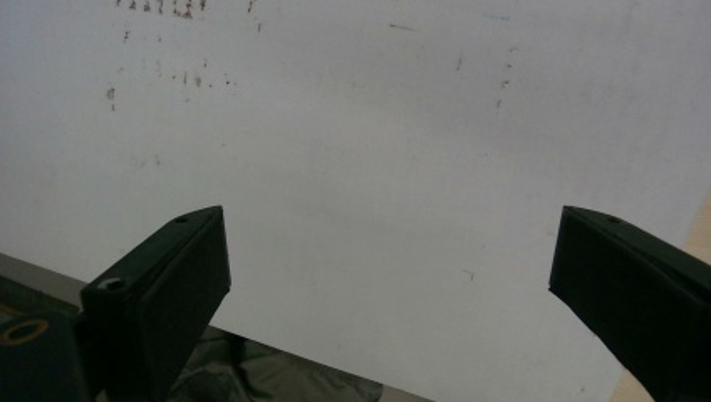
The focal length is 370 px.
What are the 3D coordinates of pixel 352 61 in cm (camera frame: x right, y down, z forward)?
(-0.1, -8.5, 22.1)

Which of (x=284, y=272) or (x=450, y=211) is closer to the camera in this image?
(x=450, y=211)

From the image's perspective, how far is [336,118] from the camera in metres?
0.231

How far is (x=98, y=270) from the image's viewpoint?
12.01 inches

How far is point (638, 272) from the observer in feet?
0.234

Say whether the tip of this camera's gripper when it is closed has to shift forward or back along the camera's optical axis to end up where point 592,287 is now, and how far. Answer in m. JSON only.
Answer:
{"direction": "back", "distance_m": 0.028}

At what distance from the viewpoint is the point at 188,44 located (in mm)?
244

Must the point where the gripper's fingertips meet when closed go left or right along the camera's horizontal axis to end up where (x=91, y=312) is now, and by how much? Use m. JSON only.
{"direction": "left", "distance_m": 0.052}

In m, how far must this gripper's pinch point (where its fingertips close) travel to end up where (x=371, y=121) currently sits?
0.127

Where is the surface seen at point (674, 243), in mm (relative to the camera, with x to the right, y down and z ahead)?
(178, 24, 201)

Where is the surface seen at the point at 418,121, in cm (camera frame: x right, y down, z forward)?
(3.8, -4.8, 22.0)

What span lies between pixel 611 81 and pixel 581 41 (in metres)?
0.027

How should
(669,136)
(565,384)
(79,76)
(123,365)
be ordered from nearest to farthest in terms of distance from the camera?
1. (123,365)
2. (669,136)
3. (565,384)
4. (79,76)

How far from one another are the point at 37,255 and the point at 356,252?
290 millimetres

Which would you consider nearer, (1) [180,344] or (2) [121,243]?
(1) [180,344]

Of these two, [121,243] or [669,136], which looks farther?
[121,243]

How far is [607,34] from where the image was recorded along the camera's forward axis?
0.189 meters

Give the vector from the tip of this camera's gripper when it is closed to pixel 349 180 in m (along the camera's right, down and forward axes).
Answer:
(-0.012, -0.020, 0.125)

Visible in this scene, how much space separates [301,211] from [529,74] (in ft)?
0.531

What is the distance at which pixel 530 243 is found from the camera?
0.719 ft

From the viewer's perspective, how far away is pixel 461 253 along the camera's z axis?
0.230 metres

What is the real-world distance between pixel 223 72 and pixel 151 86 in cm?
5.9

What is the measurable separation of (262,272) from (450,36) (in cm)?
20.0

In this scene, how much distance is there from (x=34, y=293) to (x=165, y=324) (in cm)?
173.6

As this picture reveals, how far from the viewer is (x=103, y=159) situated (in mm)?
280

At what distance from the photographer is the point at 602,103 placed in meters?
0.195

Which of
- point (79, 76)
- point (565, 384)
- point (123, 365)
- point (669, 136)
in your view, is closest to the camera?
point (123, 365)
